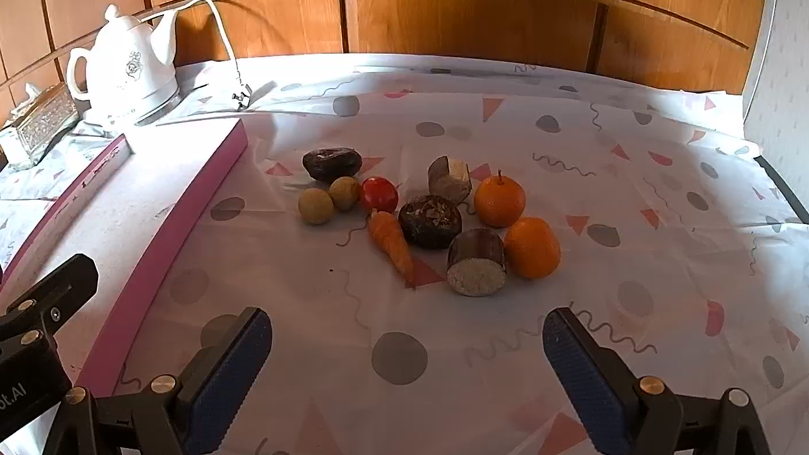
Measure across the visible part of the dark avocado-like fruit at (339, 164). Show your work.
True span ≈ 4.9 cm
Edges: (304, 168), (362, 163)
Span in pixels = √((362 − 304)² + (168 − 163)²) = 58 px
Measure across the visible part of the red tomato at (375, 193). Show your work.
True span ≈ 2.8 cm
Edges: (360, 191), (398, 196)
Span in pixels = √((398 − 360)² + (196 − 191)²) = 38 px
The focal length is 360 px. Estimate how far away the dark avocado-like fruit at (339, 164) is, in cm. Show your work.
Distance = focal length × true span / span in pixels = 360 × 4.9 / 58 = 30.4 cm
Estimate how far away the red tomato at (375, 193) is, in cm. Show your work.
Distance = focal length × true span / span in pixels = 360 × 2.8 / 38 = 26.5 cm
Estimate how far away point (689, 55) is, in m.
0.431
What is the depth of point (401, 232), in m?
0.236
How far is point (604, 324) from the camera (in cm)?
19.0
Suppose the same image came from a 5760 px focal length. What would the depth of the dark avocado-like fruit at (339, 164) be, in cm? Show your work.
Distance = focal length × true span / span in pixels = 5760 × 4.9 / 58 = 486.6 cm
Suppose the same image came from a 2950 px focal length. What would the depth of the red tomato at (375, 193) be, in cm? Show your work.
Distance = focal length × true span / span in pixels = 2950 × 2.8 / 38 = 217.4 cm
